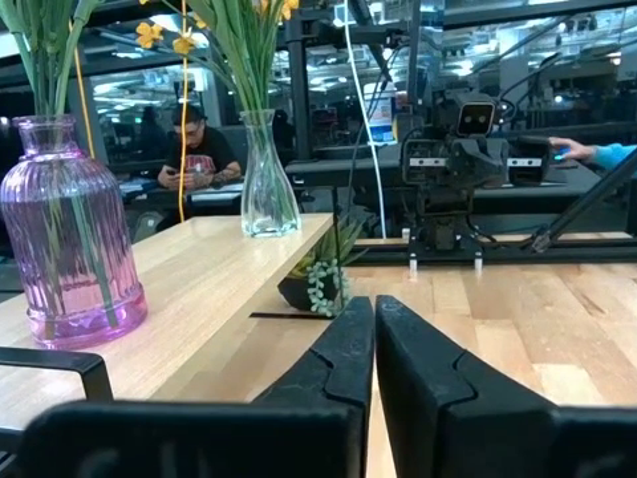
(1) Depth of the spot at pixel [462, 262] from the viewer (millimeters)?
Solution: About 745 mm.
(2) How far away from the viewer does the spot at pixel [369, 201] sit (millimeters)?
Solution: About 1132 mm.
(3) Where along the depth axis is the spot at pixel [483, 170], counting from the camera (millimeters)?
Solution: About 517 mm.
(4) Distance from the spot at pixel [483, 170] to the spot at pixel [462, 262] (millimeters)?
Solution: About 264 mm.
